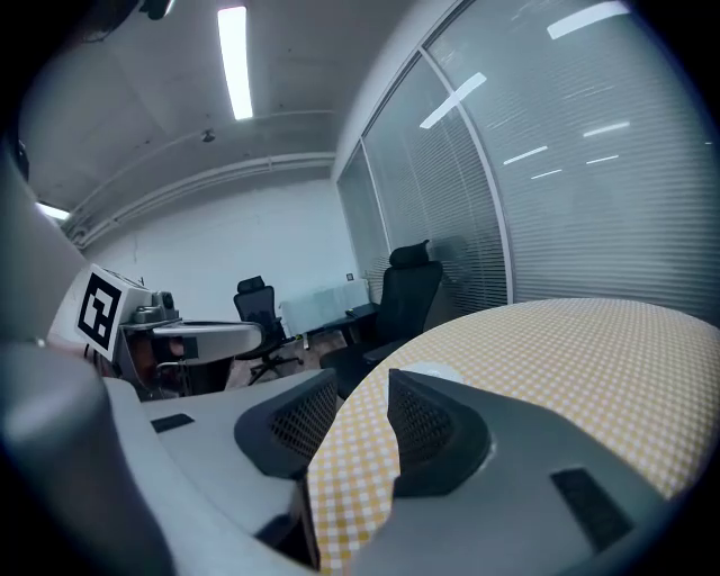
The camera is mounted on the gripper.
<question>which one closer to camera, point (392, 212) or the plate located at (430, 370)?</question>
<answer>the plate located at (430, 370)</answer>
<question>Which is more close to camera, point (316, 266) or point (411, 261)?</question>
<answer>point (411, 261)</answer>
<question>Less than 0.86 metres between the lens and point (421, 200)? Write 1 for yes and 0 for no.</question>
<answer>0</answer>
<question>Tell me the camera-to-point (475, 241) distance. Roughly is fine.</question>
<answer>0.85 metres</answer>
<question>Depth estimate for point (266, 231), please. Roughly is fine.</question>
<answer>2.31 metres</answer>
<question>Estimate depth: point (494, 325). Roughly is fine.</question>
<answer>0.43 metres</answer>
